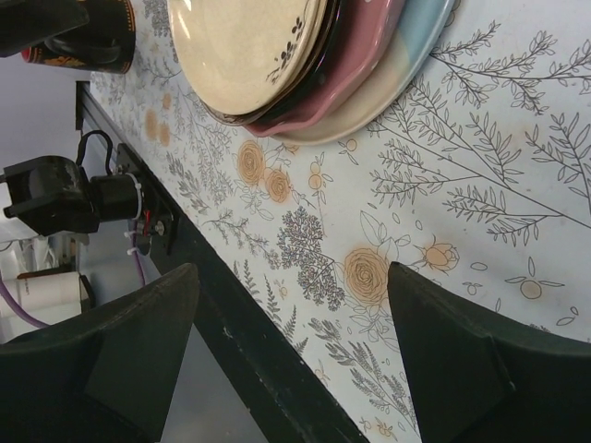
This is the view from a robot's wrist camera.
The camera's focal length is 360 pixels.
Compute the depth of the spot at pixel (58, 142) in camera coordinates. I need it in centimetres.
around 69.9 cm
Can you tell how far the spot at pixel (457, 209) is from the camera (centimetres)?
around 19.5 cm
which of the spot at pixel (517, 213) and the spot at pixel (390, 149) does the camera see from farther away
the spot at pixel (390, 149)
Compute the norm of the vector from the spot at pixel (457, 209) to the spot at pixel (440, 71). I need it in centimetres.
around 7.4 cm
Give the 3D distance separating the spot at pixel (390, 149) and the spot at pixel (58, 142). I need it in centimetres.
around 71.6 cm
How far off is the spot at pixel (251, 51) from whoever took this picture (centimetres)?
around 23.3 cm
